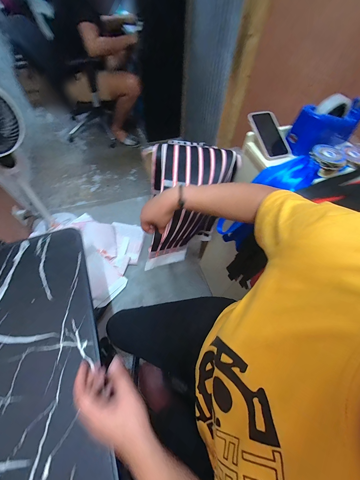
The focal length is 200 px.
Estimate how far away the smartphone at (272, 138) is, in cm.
57.2
